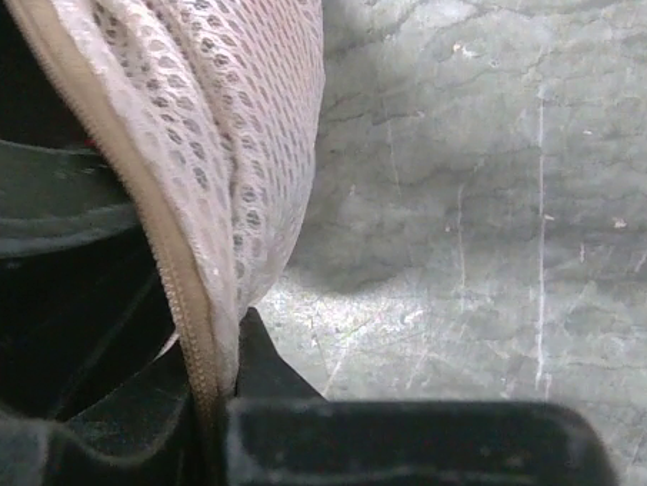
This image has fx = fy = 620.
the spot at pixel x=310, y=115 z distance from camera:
15.4 centimeters
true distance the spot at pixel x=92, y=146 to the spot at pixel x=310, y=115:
7.2 centimeters
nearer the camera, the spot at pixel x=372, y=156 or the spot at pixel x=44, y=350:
the spot at pixel x=44, y=350
